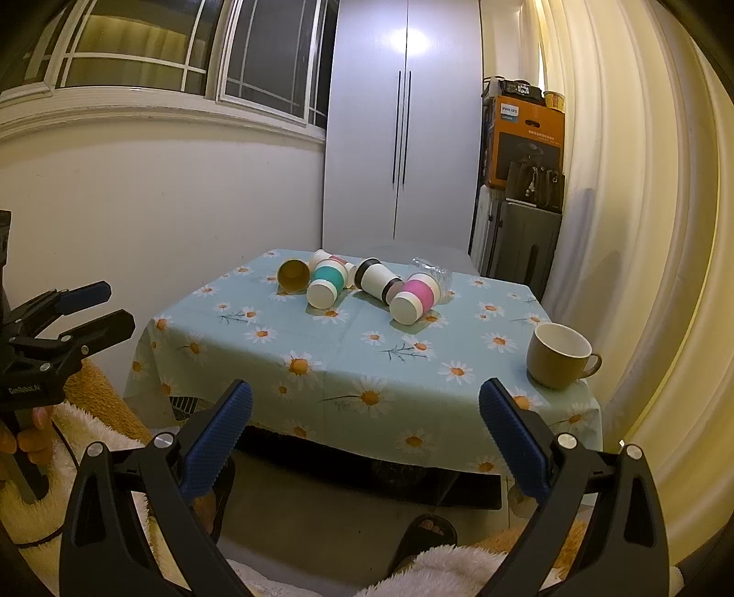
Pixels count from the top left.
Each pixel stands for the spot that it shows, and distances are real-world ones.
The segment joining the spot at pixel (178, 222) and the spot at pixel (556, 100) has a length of one hundred eighty-five centimetres.
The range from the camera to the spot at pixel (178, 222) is seventy-six centimetres.
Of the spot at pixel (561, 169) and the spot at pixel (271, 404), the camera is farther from the spot at pixel (561, 169).
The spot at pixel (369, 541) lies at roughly forty-five centimetres from the camera.
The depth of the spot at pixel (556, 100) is ninety-three centimetres.
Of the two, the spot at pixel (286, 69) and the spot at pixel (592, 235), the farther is the spot at pixel (286, 69).
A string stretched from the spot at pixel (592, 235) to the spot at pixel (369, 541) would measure one hundred twenty-four centimetres.
